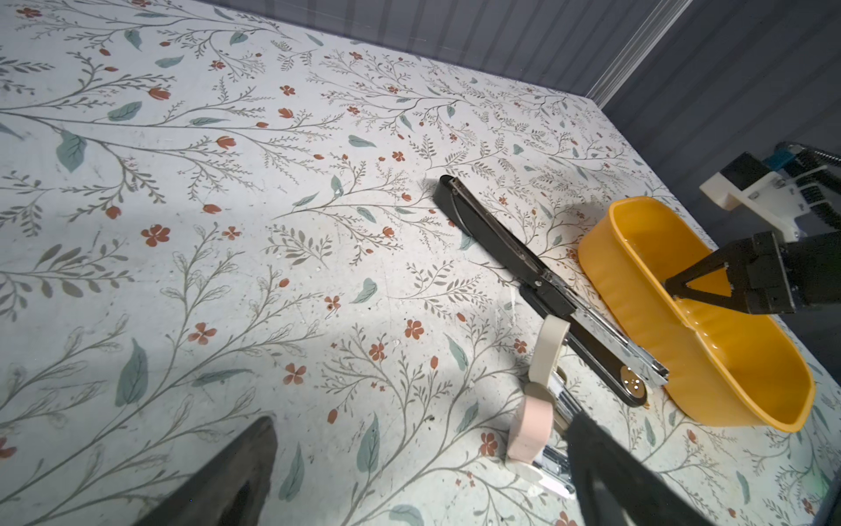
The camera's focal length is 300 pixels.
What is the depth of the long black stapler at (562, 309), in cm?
29.4
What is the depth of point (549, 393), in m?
0.216
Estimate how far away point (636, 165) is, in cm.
61.4
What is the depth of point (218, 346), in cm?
18.8
